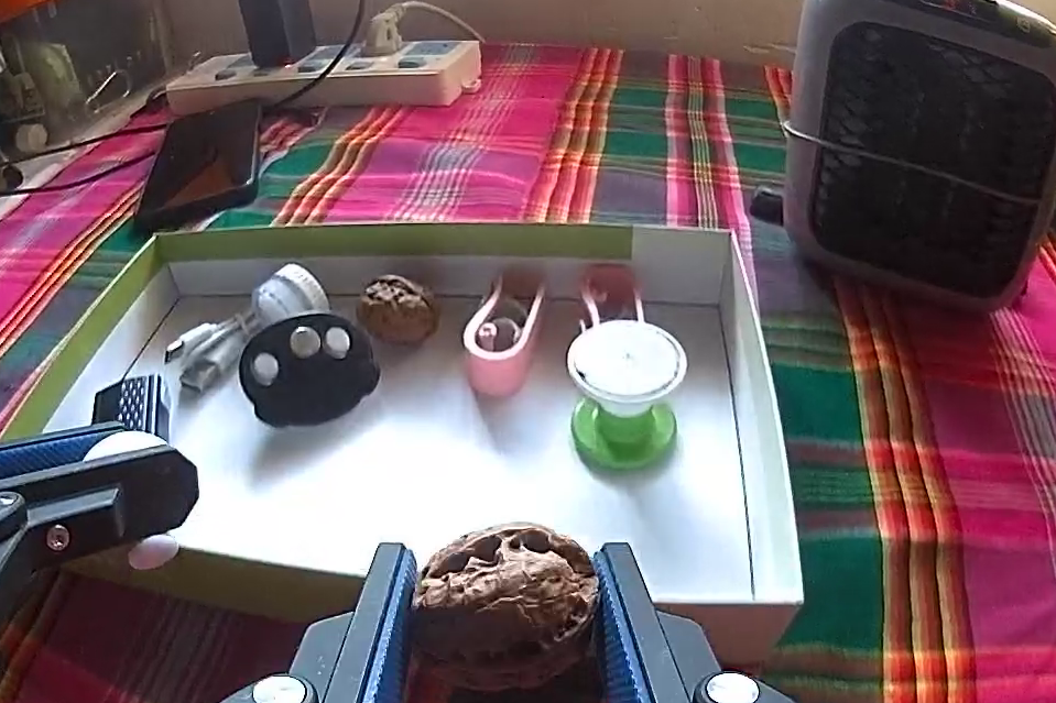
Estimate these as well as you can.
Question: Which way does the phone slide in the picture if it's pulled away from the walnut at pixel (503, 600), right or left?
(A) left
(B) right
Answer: A

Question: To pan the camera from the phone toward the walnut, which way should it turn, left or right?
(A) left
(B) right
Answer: B

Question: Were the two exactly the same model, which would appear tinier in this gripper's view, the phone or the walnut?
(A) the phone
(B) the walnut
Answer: A

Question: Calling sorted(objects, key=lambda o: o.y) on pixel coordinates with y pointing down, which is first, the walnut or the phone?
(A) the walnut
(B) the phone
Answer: B

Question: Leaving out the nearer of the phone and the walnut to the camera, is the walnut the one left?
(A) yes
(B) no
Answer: B

